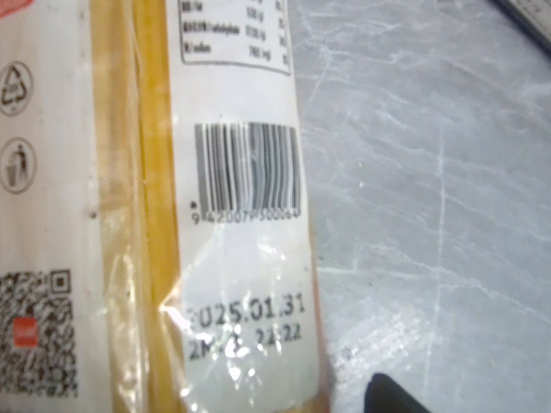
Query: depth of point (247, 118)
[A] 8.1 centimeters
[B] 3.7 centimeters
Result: [A]
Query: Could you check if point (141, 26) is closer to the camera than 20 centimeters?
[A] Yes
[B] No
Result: [A]
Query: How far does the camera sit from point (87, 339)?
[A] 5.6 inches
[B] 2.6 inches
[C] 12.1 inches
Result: [B]
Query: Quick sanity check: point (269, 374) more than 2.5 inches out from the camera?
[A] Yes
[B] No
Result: [A]
